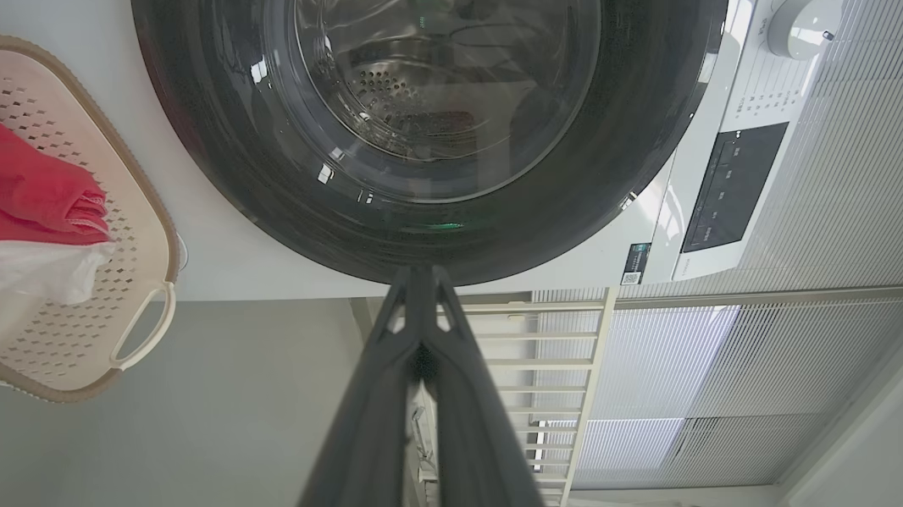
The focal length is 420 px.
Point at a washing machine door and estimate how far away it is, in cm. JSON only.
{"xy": [217, 125], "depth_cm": 37.0}
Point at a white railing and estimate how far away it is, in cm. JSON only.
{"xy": [552, 364], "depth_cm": 143.5}
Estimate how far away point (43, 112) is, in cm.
36.3
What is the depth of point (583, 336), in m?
1.41
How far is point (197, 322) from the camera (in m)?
0.72
